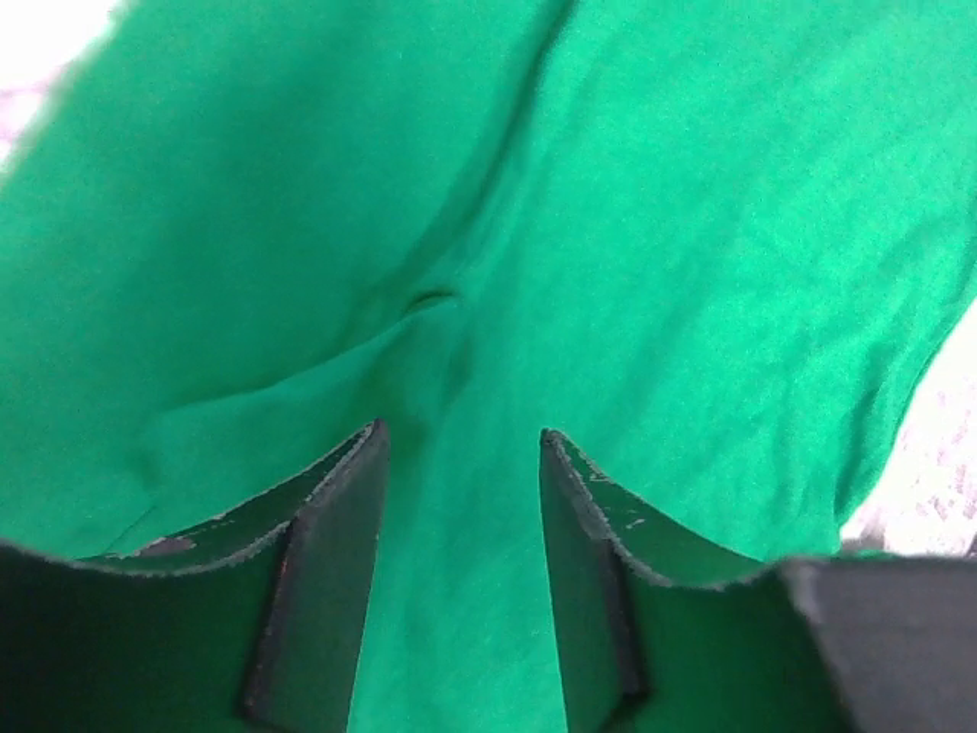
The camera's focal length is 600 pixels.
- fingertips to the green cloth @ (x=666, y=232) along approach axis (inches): 3
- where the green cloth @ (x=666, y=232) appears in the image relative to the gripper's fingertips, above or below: above
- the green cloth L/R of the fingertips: right
